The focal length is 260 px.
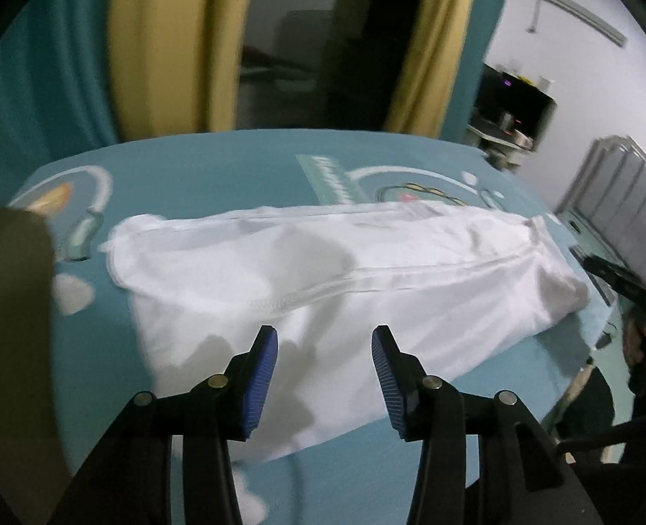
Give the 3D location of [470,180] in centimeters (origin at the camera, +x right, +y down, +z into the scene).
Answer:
(29.7, -16.6, 45.5)

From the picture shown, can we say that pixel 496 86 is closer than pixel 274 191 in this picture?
No

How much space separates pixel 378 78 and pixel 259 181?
0.935 metres

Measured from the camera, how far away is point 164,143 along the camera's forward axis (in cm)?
36.7

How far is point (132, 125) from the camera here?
14.47 inches

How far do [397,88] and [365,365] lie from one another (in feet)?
3.303

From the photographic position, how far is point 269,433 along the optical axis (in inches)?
4.92

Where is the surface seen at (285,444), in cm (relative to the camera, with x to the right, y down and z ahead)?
(-2.2, 10.3, 12.3)

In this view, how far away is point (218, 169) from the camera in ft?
1.090

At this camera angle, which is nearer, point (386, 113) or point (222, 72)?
point (222, 72)

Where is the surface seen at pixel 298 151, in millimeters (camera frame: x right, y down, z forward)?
(-41, -179, 400)

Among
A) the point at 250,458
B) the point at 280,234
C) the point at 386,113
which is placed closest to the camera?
the point at 250,458

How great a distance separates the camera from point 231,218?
252 mm

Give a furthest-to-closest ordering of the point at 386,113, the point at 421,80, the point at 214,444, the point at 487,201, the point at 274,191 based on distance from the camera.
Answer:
1. the point at 386,113
2. the point at 421,80
3. the point at 487,201
4. the point at 274,191
5. the point at 214,444

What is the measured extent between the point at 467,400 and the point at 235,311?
0.514 feet

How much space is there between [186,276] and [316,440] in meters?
0.151

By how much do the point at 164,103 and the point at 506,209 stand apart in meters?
0.671

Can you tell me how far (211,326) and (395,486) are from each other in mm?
171

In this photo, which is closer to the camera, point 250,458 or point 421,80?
point 250,458

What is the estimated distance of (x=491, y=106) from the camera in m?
1.247

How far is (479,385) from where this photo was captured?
183mm

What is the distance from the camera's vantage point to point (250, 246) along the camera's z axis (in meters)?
0.217

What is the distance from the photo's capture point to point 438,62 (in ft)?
2.139
